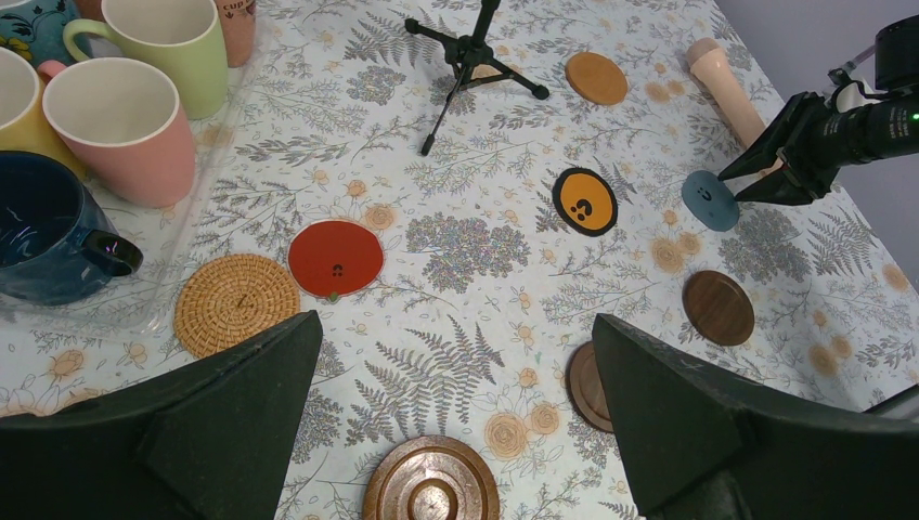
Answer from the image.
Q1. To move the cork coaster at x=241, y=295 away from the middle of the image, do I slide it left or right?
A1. left

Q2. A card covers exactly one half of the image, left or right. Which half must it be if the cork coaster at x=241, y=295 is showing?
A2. right

